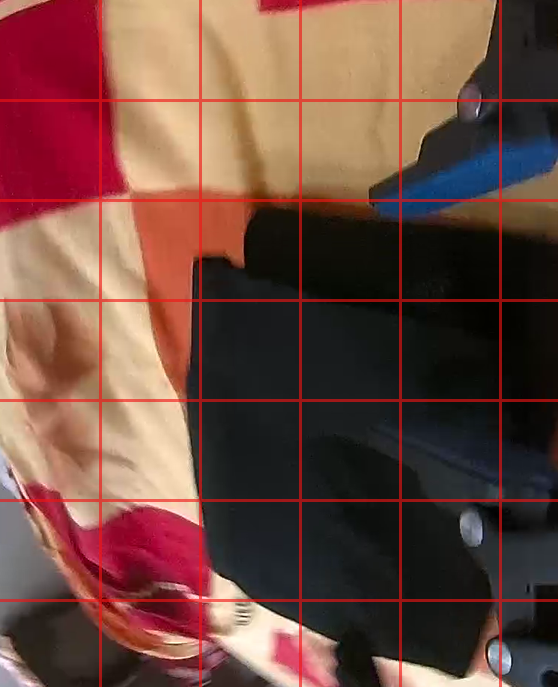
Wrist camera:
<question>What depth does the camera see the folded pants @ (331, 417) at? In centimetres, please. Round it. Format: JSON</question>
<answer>{"answer_cm": 16}</answer>
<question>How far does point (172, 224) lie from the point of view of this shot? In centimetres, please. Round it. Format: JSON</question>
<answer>{"answer_cm": 23}</answer>
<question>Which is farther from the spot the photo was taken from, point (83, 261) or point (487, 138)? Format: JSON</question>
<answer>{"answer": "point (83, 261)"}</answer>
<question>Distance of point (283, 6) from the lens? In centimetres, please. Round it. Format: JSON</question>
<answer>{"answer_cm": 15}</answer>
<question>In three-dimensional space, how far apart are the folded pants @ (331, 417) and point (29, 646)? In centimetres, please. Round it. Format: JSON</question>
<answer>{"answer_cm": 181}</answer>
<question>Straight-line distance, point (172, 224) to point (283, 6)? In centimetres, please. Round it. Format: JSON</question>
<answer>{"answer_cm": 12}</answer>
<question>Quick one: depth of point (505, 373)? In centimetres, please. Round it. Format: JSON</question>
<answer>{"answer_cm": 13}</answer>
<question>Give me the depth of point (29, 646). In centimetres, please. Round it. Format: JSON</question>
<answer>{"answer_cm": 126}</answer>
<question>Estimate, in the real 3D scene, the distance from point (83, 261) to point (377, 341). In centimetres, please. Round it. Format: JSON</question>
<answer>{"answer_cm": 19}</answer>
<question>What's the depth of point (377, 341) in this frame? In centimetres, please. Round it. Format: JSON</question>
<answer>{"answer_cm": 15}</answer>
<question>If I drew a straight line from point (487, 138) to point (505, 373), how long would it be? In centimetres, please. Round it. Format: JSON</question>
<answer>{"answer_cm": 8}</answer>
